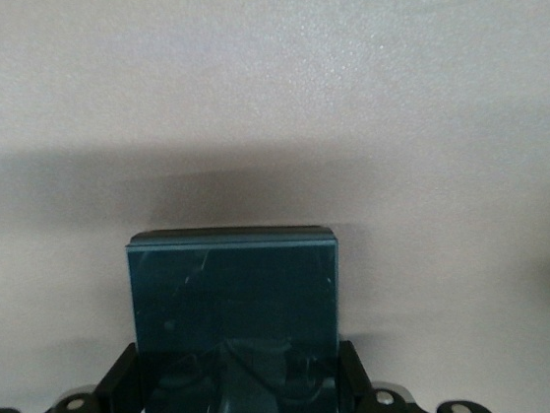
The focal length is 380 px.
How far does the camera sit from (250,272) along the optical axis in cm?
12.3

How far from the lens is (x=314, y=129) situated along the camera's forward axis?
13.1 centimetres

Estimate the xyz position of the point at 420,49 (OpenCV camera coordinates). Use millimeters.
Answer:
(48, -52, 127)

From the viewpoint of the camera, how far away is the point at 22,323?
0.469 feet

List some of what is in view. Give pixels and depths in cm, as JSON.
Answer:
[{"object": "phone", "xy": [235, 322], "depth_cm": 12.6}]

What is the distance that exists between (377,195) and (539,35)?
0.073 m

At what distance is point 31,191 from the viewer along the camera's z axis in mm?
132

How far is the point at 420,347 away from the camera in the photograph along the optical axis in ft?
0.499

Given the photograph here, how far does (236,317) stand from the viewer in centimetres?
12.6

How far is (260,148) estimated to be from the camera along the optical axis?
0.132 m

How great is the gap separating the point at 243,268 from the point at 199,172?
3.7cm

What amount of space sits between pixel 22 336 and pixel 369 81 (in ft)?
0.527

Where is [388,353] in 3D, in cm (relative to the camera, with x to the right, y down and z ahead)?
(4.5, 5.9, 15.2)

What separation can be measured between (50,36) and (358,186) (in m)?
0.113

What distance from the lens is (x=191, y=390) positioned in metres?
0.130
